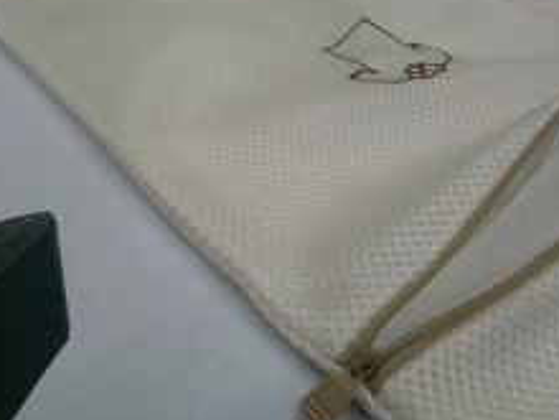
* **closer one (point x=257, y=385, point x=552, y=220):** Point x=257, y=385
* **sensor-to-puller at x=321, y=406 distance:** 159 mm
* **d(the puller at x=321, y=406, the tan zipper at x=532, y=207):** 122 mm
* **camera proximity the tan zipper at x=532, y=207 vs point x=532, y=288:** Point x=532, y=288
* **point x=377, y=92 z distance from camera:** 271 mm
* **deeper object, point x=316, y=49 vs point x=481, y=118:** Point x=316, y=49
